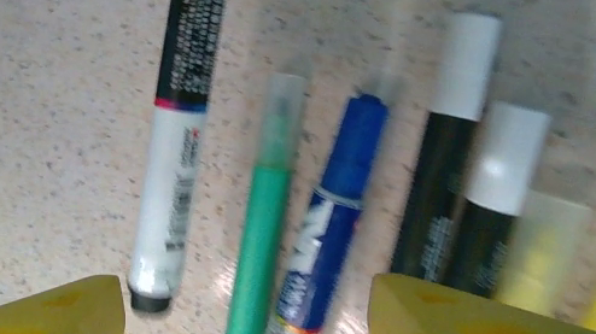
To set a block down between the blue cap @ (358, 130) and the yellow pen @ (543, 246) in the image, which side of the blue cap @ (358, 130) should it go on, left or right? right
Picture this frame reflected across its horizontal center line. On which side of the green pen @ (261, 263), right or left, does the yellow pen @ (543, 246) land? right
Suppose the green pen @ (261, 263) got nudged directly away from the blue cap @ (358, 130). Would it move to the right or left in the image? left
Would tapping the black-and-white pen @ (183, 71) from the left move it closer to the middle of the image? yes
